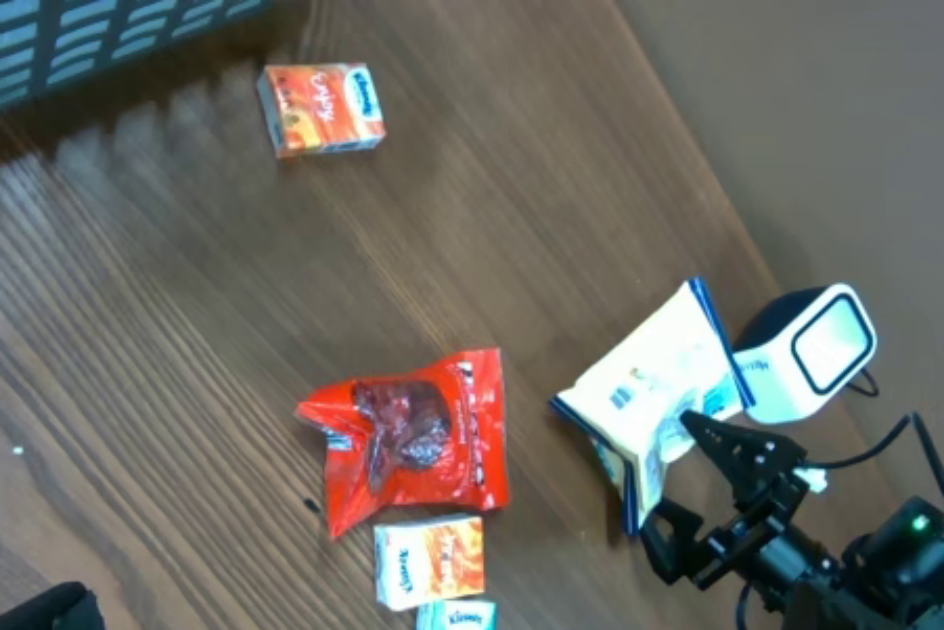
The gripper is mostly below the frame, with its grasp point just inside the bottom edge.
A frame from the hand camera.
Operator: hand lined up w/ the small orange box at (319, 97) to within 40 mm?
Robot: no
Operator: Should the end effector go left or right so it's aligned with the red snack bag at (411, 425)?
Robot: left
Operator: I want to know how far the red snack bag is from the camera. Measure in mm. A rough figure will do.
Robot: 425 mm
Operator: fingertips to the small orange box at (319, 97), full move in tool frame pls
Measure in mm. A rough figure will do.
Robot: left: 80 mm, up: 43 mm, forward: 400 mm
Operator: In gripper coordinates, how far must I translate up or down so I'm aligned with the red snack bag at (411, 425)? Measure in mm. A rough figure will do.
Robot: down: 141 mm
